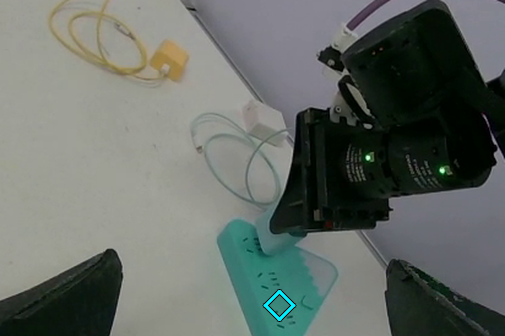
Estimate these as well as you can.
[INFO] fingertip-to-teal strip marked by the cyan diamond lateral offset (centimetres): right: 1.2
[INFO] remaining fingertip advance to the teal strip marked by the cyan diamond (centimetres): 14.6
